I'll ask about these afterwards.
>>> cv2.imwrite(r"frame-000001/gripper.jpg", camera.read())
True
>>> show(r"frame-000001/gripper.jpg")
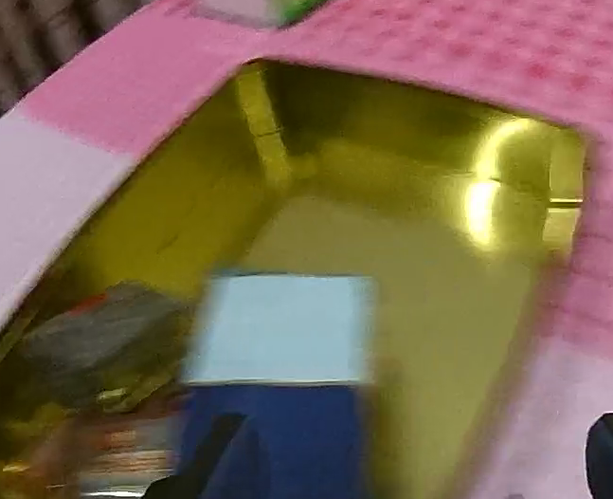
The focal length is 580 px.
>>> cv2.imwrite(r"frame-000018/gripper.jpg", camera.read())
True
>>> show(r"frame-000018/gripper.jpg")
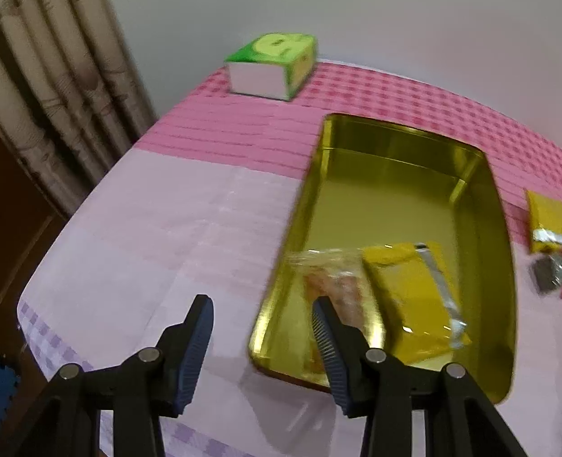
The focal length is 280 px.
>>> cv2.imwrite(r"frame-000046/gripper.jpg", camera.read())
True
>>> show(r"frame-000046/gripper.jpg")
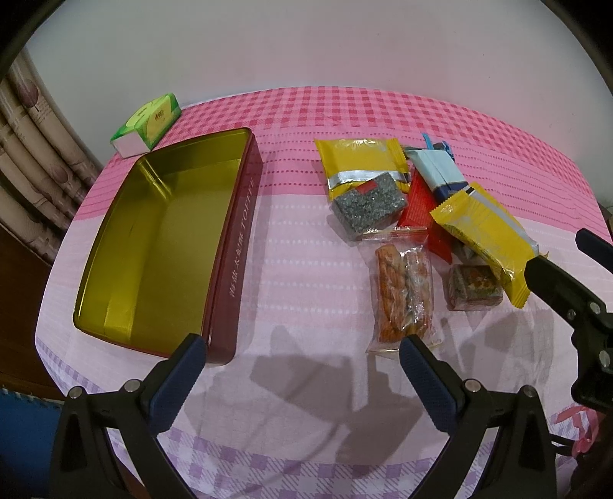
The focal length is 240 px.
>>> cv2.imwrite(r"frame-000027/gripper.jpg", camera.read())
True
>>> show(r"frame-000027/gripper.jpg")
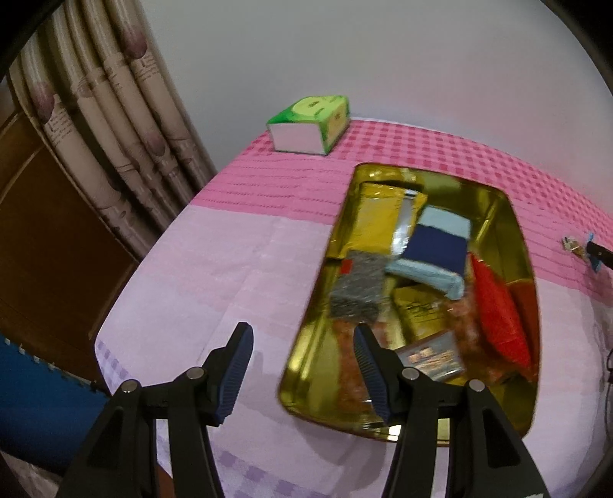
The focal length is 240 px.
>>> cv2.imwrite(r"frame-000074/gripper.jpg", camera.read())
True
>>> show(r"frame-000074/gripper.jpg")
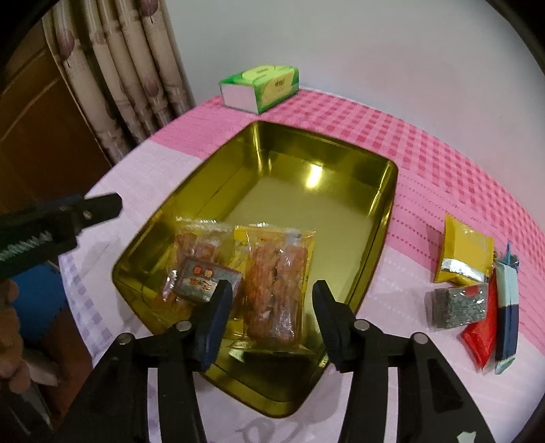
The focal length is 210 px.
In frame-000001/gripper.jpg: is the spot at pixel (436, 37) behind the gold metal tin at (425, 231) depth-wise Yep
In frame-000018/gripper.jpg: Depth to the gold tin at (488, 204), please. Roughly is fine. ~21 cm
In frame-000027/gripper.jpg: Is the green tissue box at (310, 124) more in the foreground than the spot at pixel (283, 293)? Nope
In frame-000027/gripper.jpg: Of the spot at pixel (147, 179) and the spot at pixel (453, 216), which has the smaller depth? The spot at pixel (453, 216)
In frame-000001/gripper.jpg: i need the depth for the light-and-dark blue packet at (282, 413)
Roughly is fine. ~15 cm
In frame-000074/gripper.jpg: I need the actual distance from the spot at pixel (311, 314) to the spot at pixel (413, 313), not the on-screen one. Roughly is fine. ~10 cm
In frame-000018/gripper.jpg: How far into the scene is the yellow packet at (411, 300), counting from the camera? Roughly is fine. ~18 cm
